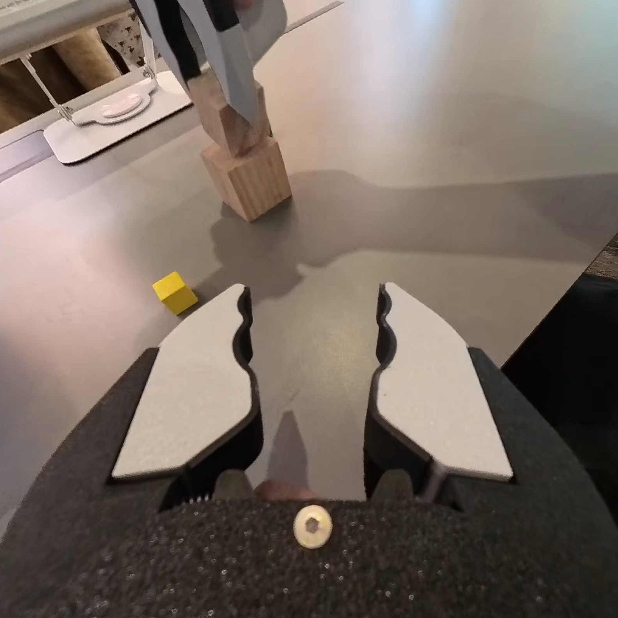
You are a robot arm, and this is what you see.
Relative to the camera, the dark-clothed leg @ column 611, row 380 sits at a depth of 25.9 cm.
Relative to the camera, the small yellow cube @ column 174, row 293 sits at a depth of 22.6 cm.
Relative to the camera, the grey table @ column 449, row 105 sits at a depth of 32.5 cm.
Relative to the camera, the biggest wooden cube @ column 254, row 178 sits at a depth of 25.9 cm.
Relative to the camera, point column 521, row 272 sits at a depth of 20.2 cm.
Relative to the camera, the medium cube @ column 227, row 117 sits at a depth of 22.0 cm.
